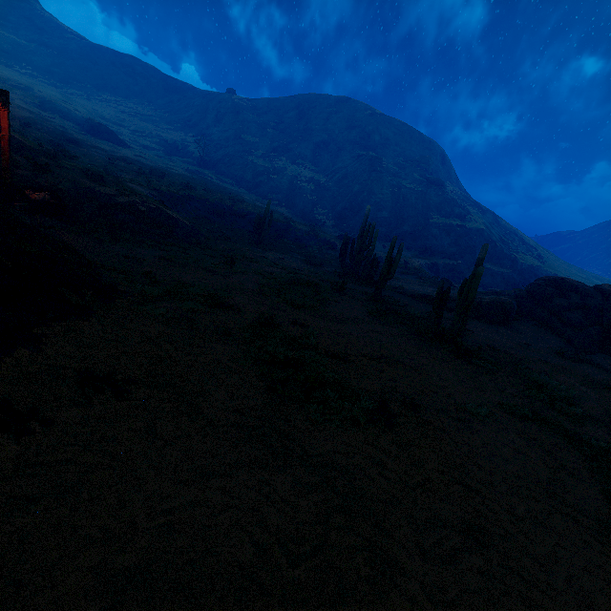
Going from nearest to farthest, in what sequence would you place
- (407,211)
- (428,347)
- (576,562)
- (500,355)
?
(576,562), (428,347), (500,355), (407,211)

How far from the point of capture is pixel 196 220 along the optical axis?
92.6 ft

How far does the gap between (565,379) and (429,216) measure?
167 feet

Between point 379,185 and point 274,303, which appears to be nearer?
point 274,303

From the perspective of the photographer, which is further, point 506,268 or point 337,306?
point 506,268

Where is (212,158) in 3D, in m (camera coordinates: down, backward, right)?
(-32.35, -67.44, -20.55)

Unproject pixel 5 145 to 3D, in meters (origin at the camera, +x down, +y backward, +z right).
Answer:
(-6.51, -12.44, -12.22)

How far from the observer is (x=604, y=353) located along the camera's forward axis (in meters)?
15.6

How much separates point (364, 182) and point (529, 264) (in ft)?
109

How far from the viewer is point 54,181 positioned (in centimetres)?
1547

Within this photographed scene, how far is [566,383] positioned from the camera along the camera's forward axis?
1026 cm

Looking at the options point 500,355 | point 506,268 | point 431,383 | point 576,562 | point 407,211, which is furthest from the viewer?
point 407,211

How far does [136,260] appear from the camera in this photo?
500 inches

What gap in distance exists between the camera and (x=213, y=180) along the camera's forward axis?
55.2m

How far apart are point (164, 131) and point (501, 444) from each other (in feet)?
302

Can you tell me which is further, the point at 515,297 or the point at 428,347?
the point at 515,297

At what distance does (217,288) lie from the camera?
11.2m

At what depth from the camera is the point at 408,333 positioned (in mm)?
11820

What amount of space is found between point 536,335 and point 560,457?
13.9 meters

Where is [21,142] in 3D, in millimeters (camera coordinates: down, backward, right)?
(-9224, -17312, -16095)

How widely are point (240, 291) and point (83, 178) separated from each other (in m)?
14.9

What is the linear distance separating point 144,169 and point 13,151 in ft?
74.2

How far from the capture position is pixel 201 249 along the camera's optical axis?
1962 cm
